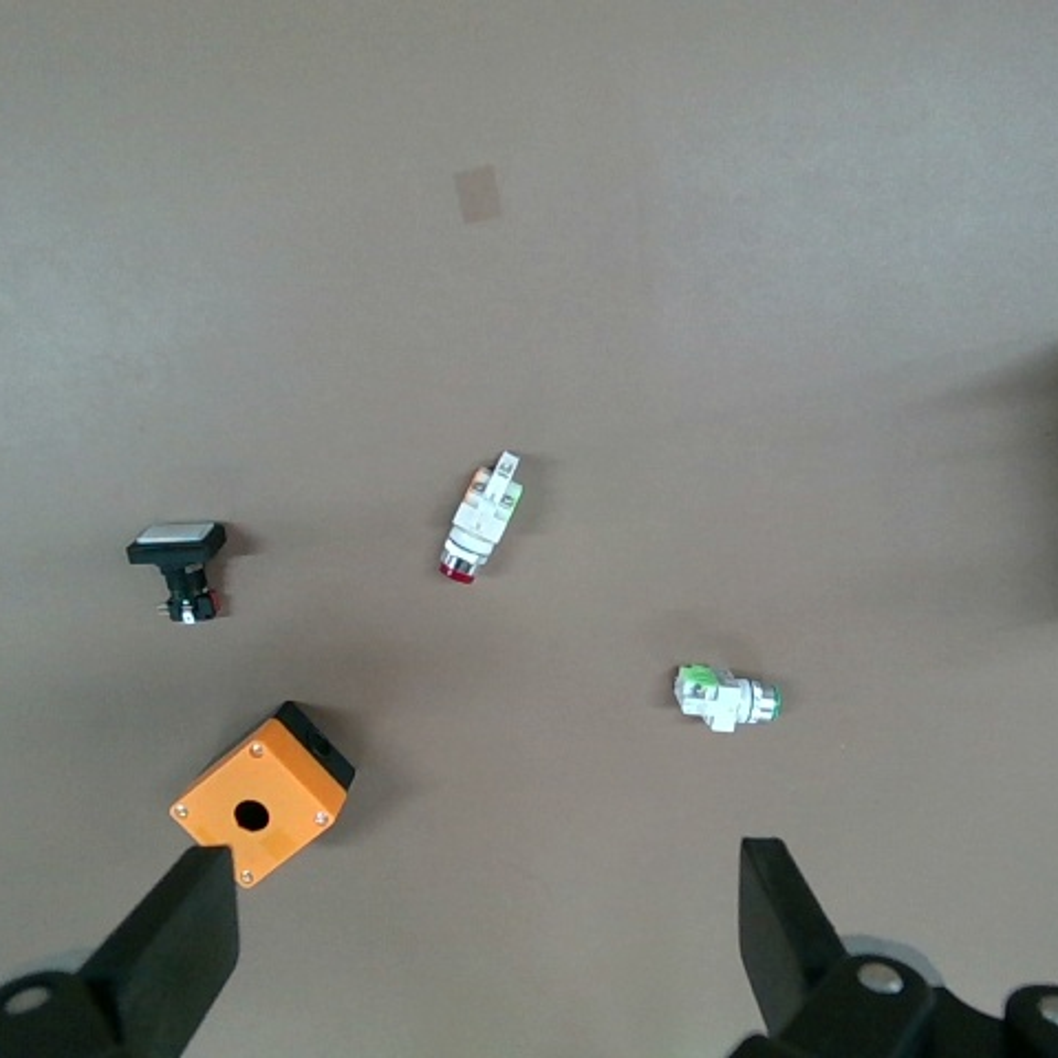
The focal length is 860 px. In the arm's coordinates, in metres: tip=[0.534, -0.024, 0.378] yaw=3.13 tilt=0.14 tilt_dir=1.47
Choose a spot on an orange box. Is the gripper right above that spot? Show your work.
Orange box: at (272, 794)
Spot straight below the gripper: (537, 500)
Gap right in the picture ≈ -0.162 m
Gap up in the picture ≈ -0.165 m
Picture right, in the arm's axes = (cos(yaw), sin(yaw)) = (cos(3.13), sin(3.13)) = (-1.000, 0.012)
Picture up, in the arm's axes = (-sin(yaw), cos(yaw)) = (-0.012, -1.000)
Move = gap right * picture right + gap up * picture up = -0.162 * (-1.000, 0.012) + (-0.165) * (-0.012, -1.000) = (0.164, 0.163) m
Goal = tip + move = (0.534, -0.024) + (0.164, 0.163) = (0.698, 0.139) m
Length of the move = sqrt(0.164^2 + 0.163^2) = 0.231 m
Lined up (within 0.02 m)? 0.231 >= 0.02, so no
